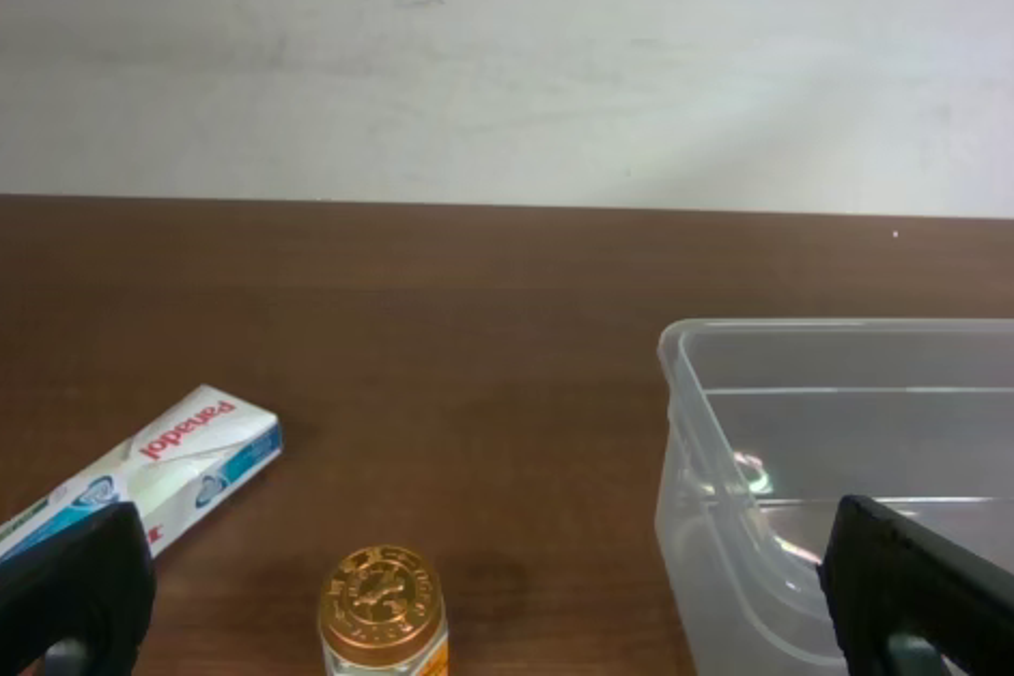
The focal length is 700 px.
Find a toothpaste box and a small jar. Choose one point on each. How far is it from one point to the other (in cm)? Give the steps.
Toothpaste box: pixel (203, 448), depth ≈ 31.2 cm
Small jar: pixel (386, 634), depth ≈ 21.5 cm
Difference in the image plane ≈ 10.3 cm
Depth difference = 31.2 − 21.5 = 9.7 cm
Straight-line distance = √(difference in the image plane² + depth difference²) = √(10.3² + 9.7²) = 14.1 cm
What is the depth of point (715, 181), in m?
0.645
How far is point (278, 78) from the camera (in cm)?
59.0
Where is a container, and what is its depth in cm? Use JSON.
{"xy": [997, 425], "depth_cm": 31.4}
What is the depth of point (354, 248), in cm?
55.8
